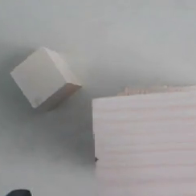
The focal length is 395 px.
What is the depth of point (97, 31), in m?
0.381
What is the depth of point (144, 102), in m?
0.183
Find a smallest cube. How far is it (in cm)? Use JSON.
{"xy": [46, 77], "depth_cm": 35.0}
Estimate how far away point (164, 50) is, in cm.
36.5
